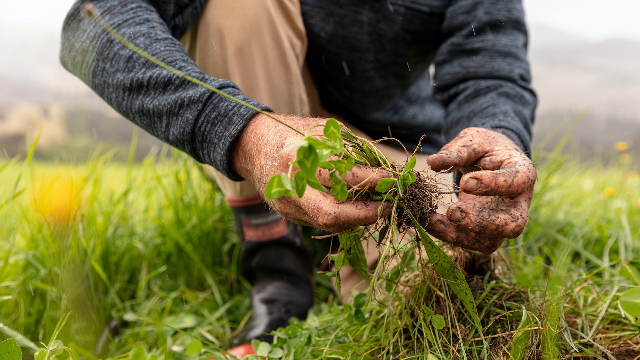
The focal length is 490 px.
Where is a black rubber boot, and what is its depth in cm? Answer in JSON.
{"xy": [272, 270], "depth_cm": 93.0}
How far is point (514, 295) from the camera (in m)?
0.63
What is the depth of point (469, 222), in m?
0.56
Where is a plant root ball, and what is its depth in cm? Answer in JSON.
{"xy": [420, 200], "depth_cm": 54.8}
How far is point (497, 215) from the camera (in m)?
0.57
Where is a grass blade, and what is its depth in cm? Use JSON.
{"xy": [448, 271], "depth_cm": 54.6}
